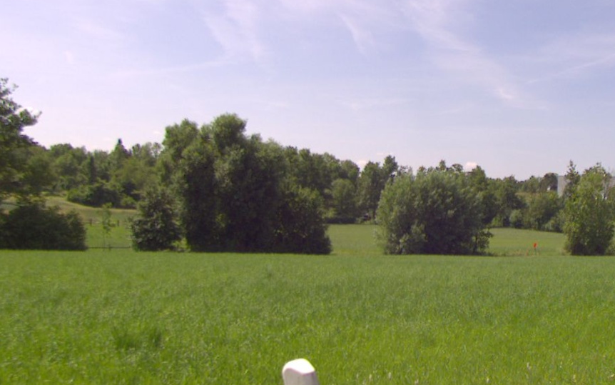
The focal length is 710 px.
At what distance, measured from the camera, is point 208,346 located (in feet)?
25.9

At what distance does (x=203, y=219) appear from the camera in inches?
2819

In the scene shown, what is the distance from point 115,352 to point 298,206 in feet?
229

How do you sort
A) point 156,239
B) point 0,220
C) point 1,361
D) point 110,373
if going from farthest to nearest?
point 156,239
point 0,220
point 1,361
point 110,373

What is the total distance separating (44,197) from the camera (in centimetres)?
6562

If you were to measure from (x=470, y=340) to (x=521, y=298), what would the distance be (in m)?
6.56

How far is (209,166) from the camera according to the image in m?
71.5

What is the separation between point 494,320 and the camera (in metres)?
11.1

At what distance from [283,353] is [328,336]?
975mm

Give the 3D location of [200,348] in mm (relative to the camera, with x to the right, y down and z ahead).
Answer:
(-1148, 1647, 7854)

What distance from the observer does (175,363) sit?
7.35 m

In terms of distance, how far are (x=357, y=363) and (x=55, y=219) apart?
203 feet

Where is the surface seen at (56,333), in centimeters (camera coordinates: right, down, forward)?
(-302, 167, 899)

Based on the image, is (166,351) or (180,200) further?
(180,200)

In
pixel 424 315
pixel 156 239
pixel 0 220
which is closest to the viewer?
pixel 424 315

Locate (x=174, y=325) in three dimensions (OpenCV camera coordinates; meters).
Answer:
(-1.76, 1.73, 9.75)

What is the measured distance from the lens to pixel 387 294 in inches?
634

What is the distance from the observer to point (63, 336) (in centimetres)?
932

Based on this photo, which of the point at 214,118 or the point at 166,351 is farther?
the point at 214,118

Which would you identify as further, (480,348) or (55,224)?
(55,224)

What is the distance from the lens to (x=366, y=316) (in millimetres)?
11535

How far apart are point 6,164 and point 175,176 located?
46.7 ft

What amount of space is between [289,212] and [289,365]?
6768cm
